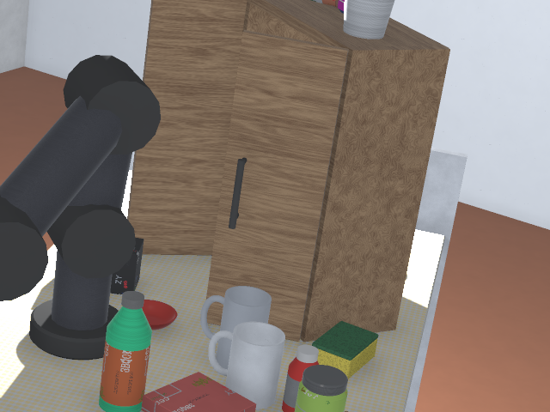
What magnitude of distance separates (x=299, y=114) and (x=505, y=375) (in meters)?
1.839

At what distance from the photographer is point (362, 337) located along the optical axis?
211.8 centimetres

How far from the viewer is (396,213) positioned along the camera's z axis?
2.153 m

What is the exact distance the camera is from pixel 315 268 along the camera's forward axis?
2119 mm

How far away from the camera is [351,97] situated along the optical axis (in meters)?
2.022

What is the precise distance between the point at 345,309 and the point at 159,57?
51.0 cm

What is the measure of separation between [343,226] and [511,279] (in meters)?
2.269

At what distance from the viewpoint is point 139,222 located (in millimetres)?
2354

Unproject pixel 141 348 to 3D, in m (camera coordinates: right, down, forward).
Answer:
(-0.180, 0.193, 1.853)

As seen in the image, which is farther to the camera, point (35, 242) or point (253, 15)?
point (253, 15)

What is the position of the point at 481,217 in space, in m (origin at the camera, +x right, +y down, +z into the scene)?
(0.713, 0.040, 4.746)

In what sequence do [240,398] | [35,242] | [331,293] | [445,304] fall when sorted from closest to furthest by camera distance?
[35,242] → [240,398] → [331,293] → [445,304]

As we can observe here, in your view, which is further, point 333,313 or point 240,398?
point 333,313

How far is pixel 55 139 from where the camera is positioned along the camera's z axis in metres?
1.821

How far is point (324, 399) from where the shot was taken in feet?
5.777

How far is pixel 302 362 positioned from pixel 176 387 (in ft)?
0.592

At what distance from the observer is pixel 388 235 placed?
216.3cm

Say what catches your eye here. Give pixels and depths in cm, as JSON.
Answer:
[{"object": "bottle", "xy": [125, 357], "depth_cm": 184.9}, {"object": "jar", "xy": [322, 390], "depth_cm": 175.8}]
